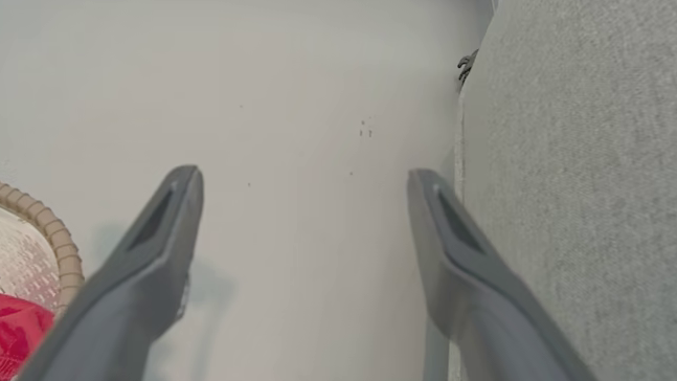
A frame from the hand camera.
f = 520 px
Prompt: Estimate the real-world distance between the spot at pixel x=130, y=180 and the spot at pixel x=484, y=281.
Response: I get 0.404 meters.

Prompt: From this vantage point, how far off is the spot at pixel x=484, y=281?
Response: 0.083 meters or so.

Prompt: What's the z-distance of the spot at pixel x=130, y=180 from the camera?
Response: That's 0.431 meters.

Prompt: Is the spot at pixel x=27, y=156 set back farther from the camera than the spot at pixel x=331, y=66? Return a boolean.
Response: false

